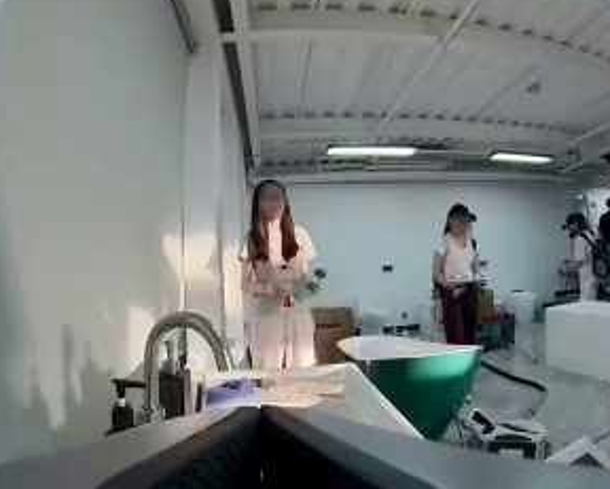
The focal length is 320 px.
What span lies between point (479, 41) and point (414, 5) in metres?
0.69

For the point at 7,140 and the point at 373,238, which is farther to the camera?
the point at 373,238

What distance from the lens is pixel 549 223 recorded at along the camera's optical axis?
5.56m

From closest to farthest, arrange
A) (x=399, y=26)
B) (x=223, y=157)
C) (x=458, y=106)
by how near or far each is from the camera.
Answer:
1. (x=399, y=26)
2. (x=223, y=157)
3. (x=458, y=106)

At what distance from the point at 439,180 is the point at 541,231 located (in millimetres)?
2391

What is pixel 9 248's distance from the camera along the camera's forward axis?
42.8 centimetres

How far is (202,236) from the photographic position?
193.8 centimetres

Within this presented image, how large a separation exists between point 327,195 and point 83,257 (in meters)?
4.49

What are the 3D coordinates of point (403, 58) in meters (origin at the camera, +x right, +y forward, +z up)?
(0.991, 2.874, 1.810)

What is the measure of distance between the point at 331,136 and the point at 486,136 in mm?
2416

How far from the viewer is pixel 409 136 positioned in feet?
14.18

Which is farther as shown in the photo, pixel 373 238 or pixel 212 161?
pixel 373 238

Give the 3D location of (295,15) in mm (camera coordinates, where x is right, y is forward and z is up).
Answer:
(-31, 2128, 1718)

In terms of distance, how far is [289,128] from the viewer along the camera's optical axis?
13.300ft

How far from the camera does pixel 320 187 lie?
5014 mm

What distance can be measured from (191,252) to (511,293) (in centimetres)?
577.4

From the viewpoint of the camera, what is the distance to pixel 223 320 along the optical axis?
2.02 m

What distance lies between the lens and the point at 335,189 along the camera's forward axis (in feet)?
16.54

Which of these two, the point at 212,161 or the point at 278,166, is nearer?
the point at 212,161

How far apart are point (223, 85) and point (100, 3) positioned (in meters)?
2.02

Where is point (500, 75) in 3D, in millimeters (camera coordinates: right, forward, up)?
(2238, 3169, 1896)

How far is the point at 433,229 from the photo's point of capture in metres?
5.27

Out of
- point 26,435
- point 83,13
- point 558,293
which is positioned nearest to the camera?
point 26,435
